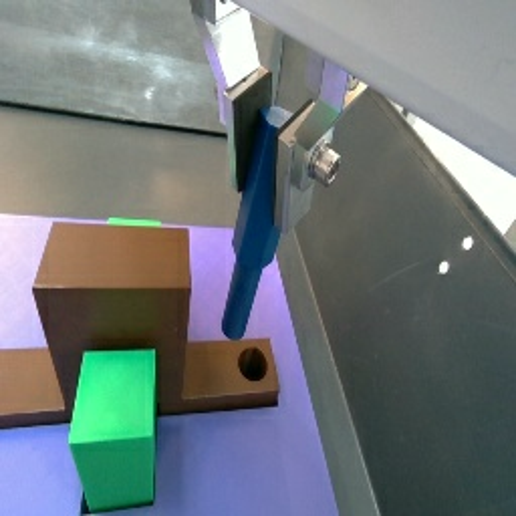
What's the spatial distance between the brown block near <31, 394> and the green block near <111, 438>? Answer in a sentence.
My estimate is 76 millimeters.

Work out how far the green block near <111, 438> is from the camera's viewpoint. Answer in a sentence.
It's roughly 117 millimeters from the lens.

